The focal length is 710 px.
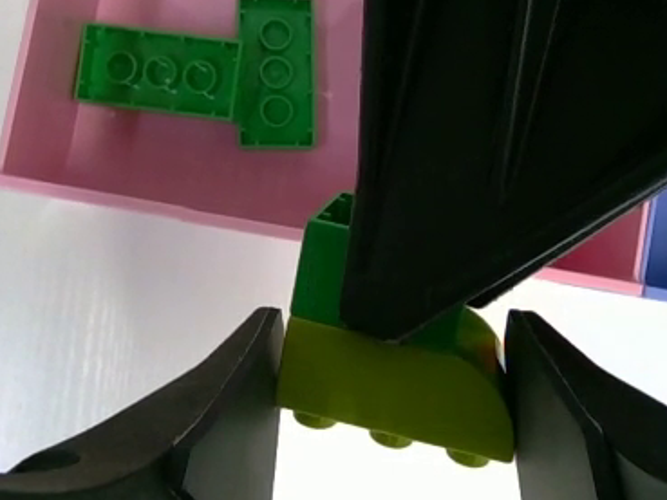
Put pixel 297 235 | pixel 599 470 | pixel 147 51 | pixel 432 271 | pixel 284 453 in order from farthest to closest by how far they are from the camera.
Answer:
pixel 284 453 > pixel 147 51 > pixel 297 235 > pixel 432 271 > pixel 599 470

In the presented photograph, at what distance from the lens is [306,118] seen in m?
0.298

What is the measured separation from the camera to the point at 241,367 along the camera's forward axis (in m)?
0.111

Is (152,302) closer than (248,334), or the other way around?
(248,334)

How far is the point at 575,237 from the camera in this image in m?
0.102

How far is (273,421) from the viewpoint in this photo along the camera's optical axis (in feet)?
0.421

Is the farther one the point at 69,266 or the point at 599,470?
the point at 69,266

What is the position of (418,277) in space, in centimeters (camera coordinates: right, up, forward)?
(1.4, -0.4, 11.5)

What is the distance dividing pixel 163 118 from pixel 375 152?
20.6 cm

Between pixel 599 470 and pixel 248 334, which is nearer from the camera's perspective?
pixel 599 470

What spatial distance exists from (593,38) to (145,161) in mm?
234

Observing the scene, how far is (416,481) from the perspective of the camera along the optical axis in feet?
1.042

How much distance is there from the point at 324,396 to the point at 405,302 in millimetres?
30

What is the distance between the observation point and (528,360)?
0.387 feet

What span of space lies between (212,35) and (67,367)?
5.84 inches

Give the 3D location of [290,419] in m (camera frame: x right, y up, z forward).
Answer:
(-0.018, -0.072, 0.311)

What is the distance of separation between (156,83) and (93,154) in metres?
0.039

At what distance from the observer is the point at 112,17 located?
0.975 feet

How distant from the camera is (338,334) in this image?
132 millimetres

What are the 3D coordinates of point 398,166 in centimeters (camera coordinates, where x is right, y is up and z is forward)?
(1.0, 1.3, 11.2)

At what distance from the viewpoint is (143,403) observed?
100 mm

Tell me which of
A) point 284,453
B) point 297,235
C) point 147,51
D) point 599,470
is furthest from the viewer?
point 284,453

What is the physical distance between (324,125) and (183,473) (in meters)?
0.244
